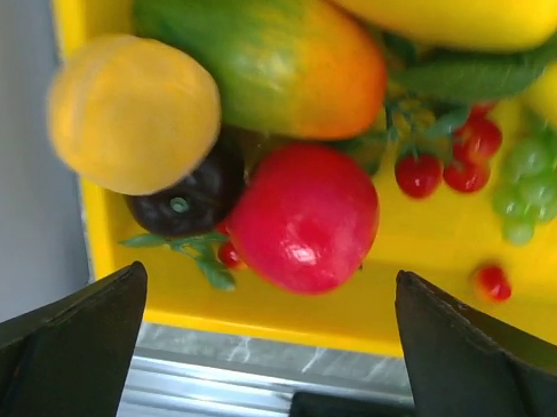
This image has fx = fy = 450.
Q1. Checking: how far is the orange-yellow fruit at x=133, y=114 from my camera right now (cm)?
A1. 16.5

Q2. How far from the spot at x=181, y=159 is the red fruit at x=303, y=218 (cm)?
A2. 6.1

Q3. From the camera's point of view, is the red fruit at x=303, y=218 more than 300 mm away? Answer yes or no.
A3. no

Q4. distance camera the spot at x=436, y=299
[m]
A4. 0.112

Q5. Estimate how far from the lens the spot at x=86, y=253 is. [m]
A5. 0.346

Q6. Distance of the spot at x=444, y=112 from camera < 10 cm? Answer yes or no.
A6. no

